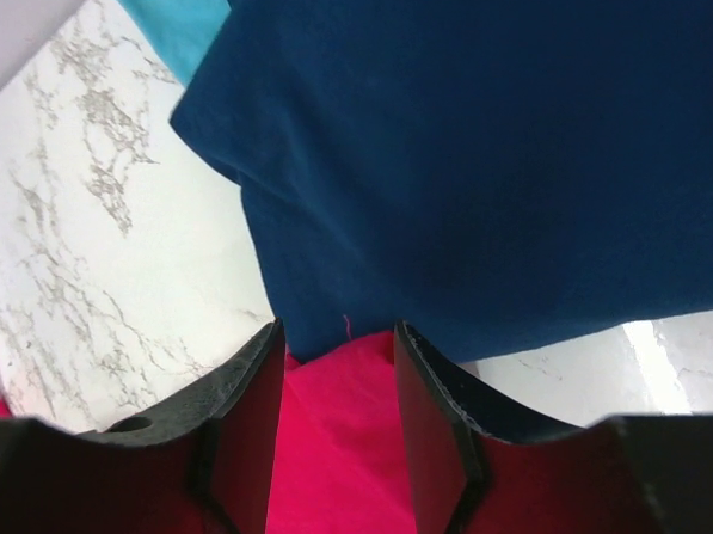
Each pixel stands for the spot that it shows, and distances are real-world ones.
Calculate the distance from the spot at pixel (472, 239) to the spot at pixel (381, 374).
6.1 cm.
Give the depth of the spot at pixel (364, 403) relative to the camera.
18.7 cm.
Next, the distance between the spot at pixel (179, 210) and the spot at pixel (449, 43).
18.4 cm.
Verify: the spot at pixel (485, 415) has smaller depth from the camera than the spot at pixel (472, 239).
Yes.
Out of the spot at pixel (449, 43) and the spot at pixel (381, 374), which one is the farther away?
The spot at pixel (381, 374).
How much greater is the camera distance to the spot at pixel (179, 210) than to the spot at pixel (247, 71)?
8.8 cm.
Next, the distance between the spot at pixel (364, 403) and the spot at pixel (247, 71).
14.0 cm.
